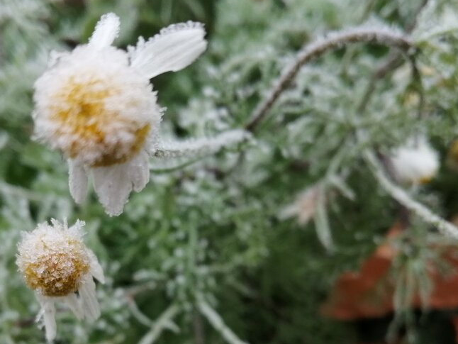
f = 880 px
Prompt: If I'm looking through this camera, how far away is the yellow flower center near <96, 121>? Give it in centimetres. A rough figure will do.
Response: 11

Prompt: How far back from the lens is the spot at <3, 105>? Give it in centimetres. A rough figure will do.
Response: 19

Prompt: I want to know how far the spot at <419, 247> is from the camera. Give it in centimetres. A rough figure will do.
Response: 17

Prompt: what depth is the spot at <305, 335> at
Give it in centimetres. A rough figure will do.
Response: 19

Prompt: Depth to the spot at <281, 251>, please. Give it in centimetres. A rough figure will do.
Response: 18

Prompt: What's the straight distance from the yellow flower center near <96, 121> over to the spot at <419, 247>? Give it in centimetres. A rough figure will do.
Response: 8

